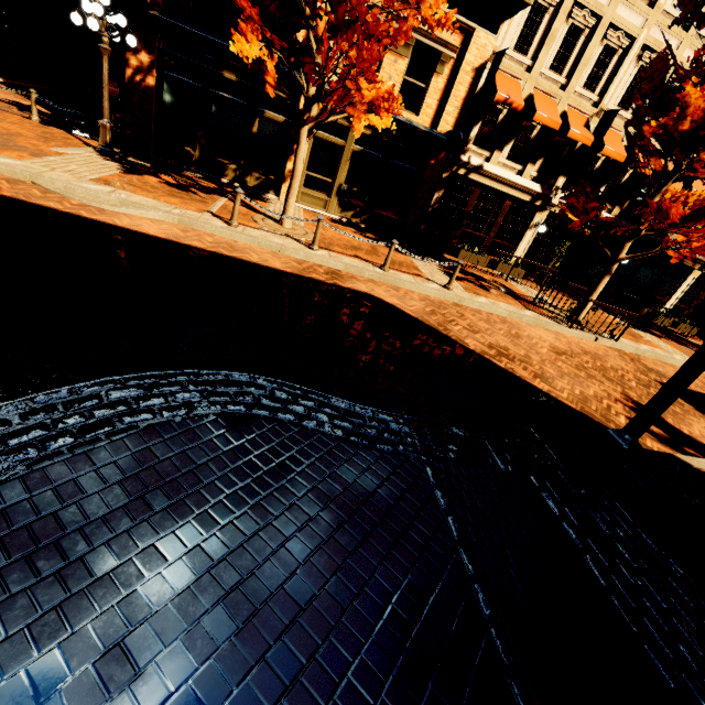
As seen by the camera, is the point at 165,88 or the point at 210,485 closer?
the point at 210,485

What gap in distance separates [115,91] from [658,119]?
15.6 m

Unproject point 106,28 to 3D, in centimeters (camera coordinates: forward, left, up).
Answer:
(916, 640, 843)

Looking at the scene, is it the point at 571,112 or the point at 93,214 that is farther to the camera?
the point at 571,112

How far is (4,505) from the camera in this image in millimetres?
2229

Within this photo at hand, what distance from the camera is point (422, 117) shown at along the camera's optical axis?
12828mm

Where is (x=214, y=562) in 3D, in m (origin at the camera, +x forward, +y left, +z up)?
(2.25, 0.88, -1.34)

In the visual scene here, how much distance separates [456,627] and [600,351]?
1056 centimetres

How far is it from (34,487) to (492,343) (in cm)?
774

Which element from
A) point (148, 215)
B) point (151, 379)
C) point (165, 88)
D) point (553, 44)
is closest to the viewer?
point (151, 379)

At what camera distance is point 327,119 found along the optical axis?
8.64 metres

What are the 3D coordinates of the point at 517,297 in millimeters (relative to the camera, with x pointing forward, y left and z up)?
(12508, -5843, 1935)

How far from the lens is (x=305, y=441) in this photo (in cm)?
345

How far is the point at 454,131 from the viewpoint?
41.5 feet

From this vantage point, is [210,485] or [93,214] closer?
[210,485]

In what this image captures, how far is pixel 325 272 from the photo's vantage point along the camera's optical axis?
8281mm

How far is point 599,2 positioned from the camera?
11.9 m

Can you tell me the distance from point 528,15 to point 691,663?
1704 centimetres

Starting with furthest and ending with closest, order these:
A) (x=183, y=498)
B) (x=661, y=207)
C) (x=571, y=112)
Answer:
(x=571, y=112) > (x=661, y=207) > (x=183, y=498)

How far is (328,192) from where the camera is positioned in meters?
13.7

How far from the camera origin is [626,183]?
1550cm

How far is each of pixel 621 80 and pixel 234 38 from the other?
48.3ft

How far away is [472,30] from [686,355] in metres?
14.4
